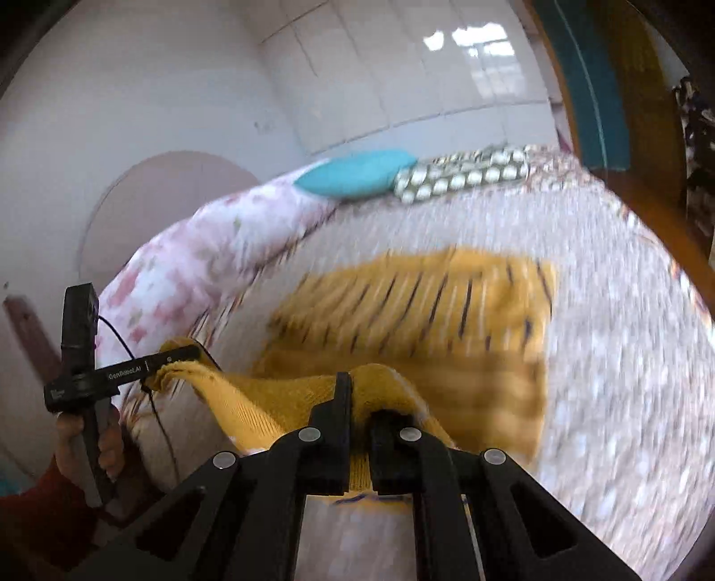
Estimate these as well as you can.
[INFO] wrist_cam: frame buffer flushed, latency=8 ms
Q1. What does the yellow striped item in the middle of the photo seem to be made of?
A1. It seems to be made of knitted fabric.

Q2. Camera-to-point at (449,153) range? Round it. Write numbers in words.
A2. one hundred eighty-one centimetres

Q3. between the point at (450,365) and the point at (313,355) which is further from camera
A3. the point at (313,355)

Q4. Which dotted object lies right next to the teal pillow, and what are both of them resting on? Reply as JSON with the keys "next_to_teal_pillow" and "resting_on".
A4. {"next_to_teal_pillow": "green and white dotted pillow", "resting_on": "bed"}

Q5. Between the sweater seen at (425,304) and the point at (304,108), what's the distance? Round it. Write numbers in words.
A5. two hundred thirty-nine centimetres

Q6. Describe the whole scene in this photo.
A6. A yellow garment with dark and light stripes is laid out on a bed with a pale patterned cover, and black gripper jaws reach toward it from the bottom. On the left, a hand holds another black gripper device that is also gripping part of the garment. A teal pillow, a dotted pillow and a pink floral bundle lie farther back, near a pale wall.

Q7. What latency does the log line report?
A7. 8 ms

Q8. What is the depth value of the sweater seen at (425,304)? Round it. Write numbers in words.
A8. thirty-four centimetres

